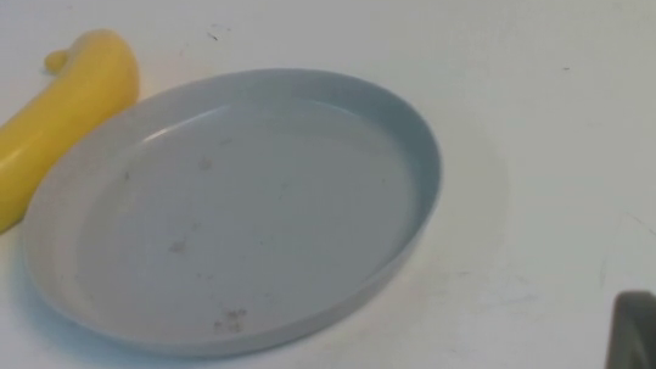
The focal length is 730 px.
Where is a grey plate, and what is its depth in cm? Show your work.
Position in the image: (242, 219)
Edge pixels: (28, 272), (439, 157)
Size in pixels = √((439 - 28)² + (272 - 157)²) = 427 px
Actual size ≈ 18.5 cm
Distance from the camera = focal length × actual size / size in pixels = 730 × 18.5 / 427 = 31.6 cm
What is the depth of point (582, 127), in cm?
37.0
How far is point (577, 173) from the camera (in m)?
0.344
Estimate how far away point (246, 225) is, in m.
0.334
